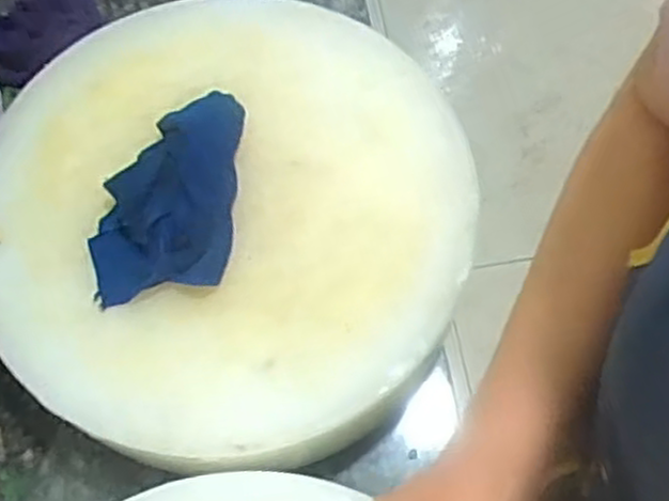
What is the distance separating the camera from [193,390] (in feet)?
1.732

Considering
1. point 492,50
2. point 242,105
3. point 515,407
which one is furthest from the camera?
point 492,50

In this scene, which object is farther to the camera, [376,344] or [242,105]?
[242,105]

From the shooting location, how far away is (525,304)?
0.417 meters

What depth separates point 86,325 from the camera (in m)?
0.551

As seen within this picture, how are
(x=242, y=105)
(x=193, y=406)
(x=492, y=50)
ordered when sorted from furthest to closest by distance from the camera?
(x=492, y=50) → (x=242, y=105) → (x=193, y=406)

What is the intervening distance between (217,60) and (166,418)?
27.9 centimetres

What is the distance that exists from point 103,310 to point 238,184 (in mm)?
133

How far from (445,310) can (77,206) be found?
0.284 meters

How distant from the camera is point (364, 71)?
0.628 meters

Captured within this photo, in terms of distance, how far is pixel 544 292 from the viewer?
1.344ft

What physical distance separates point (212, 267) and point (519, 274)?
99.1cm

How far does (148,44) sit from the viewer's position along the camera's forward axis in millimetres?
636

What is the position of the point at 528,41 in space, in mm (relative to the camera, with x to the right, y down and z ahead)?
(429, -463, 1805)

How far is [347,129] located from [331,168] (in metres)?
0.032

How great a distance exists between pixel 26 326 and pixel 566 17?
1.590m

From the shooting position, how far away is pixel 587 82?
1784 mm

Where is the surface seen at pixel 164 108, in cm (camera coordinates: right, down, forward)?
(-13.1, -10.9, 61.7)

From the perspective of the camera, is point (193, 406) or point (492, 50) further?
point (492, 50)

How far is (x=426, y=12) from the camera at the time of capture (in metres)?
1.758

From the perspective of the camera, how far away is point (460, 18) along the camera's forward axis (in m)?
1.780

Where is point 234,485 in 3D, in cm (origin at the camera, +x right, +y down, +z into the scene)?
(-6.3, 14.9, 50.8)

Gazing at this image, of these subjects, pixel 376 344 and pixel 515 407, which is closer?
pixel 515 407
